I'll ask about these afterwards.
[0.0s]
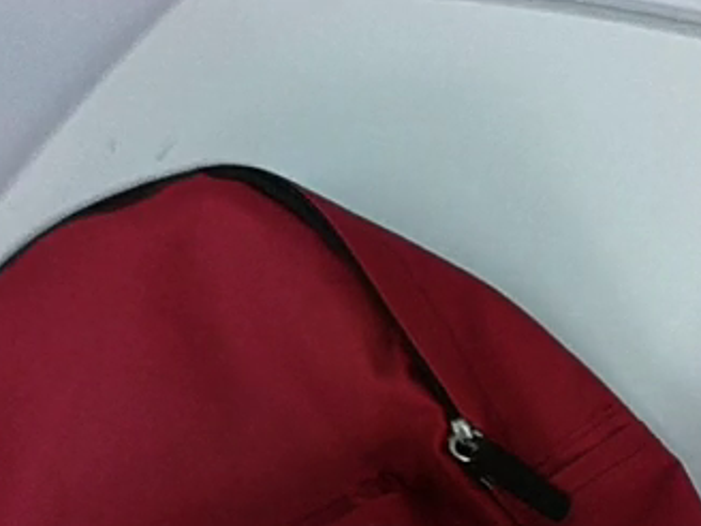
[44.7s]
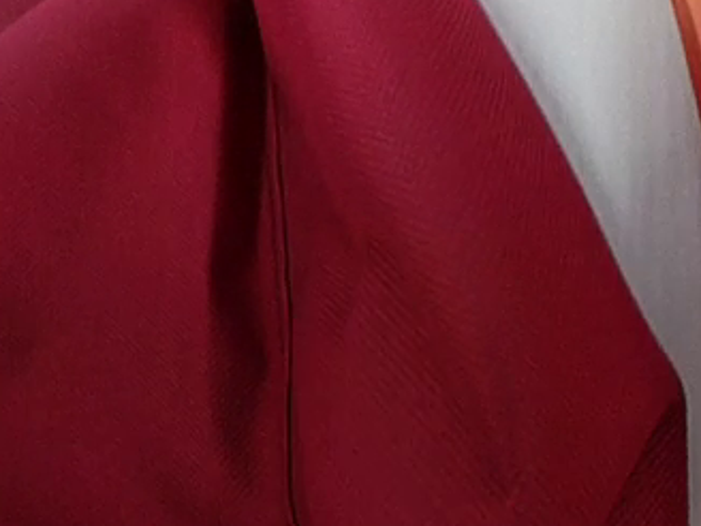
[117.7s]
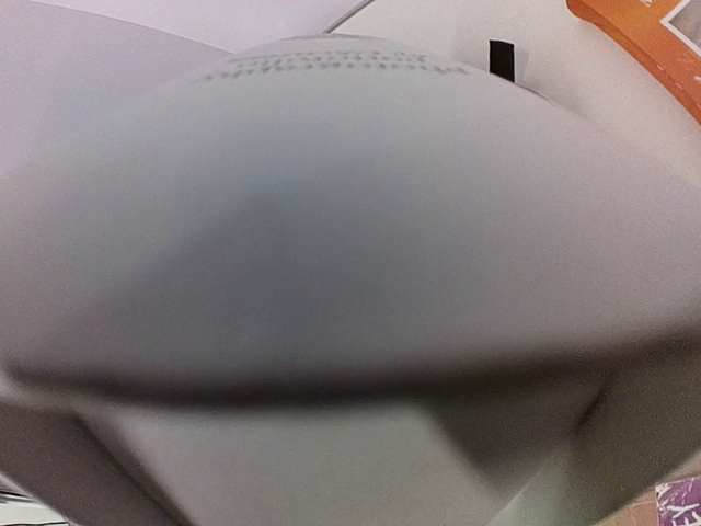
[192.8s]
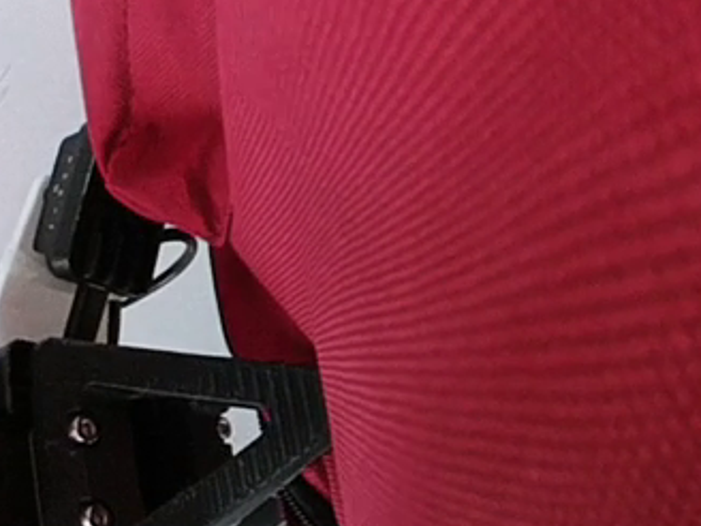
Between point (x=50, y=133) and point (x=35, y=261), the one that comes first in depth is point (x=35, y=261).
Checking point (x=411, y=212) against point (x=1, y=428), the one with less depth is point (x=411, y=212).
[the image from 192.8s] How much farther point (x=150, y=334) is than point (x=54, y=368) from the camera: 31 cm.
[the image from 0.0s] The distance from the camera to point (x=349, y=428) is 27 cm.
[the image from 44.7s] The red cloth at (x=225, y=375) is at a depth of 15 cm.
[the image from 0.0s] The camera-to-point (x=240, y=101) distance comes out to 52 cm.
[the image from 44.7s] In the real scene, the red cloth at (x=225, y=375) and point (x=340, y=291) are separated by 3 cm, point to point.
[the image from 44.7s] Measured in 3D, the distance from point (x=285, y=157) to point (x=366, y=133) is 4 cm.
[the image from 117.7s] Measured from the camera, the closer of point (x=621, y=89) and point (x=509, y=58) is point (x=621, y=89).
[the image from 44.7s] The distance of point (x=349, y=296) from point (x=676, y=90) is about 8 cm.
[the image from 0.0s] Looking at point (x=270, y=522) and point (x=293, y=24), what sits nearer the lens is point (x=270, y=522).
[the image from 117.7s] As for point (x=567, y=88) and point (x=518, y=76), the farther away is point (x=518, y=76).
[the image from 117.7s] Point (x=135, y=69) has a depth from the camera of 67 cm.
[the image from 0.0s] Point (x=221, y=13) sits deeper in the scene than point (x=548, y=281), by 27 cm.
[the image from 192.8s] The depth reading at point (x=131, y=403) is 18 cm.
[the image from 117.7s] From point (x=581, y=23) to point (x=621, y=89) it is 8 cm.
